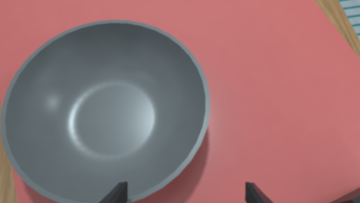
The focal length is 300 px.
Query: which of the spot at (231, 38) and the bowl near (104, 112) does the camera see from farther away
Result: The spot at (231, 38) sits farther back.
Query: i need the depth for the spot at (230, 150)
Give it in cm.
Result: It's about 21.6 cm away.
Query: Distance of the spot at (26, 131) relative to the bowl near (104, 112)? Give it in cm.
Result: About 5.3 cm apart.
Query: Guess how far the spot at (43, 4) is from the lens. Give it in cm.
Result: That's 27.5 cm.
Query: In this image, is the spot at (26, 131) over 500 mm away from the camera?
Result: no
